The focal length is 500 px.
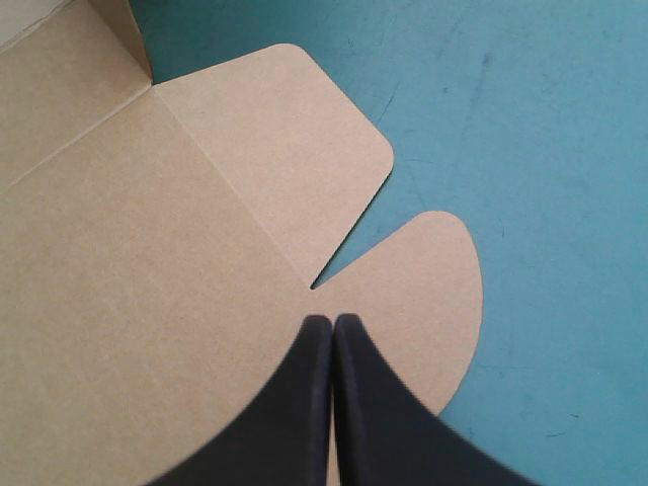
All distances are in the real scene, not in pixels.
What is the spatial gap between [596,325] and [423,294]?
9.8 cm

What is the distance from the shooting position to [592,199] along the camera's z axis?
30.9 cm

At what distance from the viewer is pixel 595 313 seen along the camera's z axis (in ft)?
0.952

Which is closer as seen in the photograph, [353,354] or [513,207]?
[353,354]

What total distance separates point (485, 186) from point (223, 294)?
175mm

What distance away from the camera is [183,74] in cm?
35.2

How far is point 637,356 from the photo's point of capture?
282 mm

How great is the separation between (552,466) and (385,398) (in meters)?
0.241

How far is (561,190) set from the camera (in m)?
0.312

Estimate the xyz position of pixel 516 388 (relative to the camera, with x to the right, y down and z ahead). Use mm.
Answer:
(108, 94, 281)

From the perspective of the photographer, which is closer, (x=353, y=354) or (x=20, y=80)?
(x=353, y=354)

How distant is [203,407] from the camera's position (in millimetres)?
270

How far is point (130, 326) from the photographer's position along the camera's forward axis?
282 millimetres

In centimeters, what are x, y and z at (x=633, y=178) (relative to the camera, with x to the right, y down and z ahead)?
(19.2, -2.5, 31.2)

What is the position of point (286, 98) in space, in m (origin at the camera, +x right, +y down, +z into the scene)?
(-0.025, -0.082, 0.341)

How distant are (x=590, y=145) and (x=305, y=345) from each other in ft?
0.947

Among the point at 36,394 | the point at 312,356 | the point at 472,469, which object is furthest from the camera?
the point at 36,394

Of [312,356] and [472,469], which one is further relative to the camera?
[312,356]

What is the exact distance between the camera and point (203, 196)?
31.3cm

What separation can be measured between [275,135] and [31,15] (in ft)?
0.626

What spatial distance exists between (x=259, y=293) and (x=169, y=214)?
7.4 cm

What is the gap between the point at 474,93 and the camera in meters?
0.336

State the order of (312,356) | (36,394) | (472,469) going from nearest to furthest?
(472,469) → (312,356) → (36,394)
